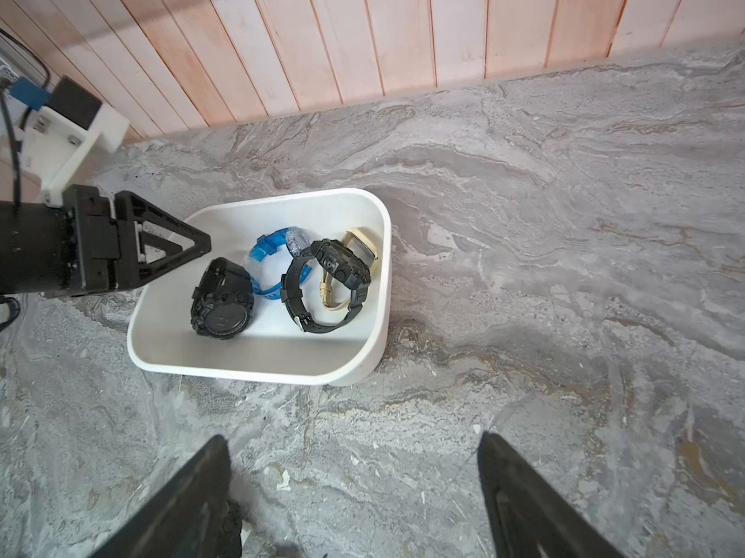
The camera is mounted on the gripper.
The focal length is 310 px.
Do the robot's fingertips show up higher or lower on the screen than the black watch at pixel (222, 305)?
lower
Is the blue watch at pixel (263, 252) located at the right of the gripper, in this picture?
nope
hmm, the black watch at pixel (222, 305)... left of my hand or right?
left
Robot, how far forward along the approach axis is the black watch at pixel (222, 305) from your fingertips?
18.6cm
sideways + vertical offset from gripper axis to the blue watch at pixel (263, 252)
left 10.7cm; down 4.7cm
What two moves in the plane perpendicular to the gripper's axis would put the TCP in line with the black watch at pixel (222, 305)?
left 12.8cm; down 6.6cm
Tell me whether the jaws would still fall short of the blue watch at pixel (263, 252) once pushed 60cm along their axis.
nope
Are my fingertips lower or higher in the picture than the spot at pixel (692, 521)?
higher
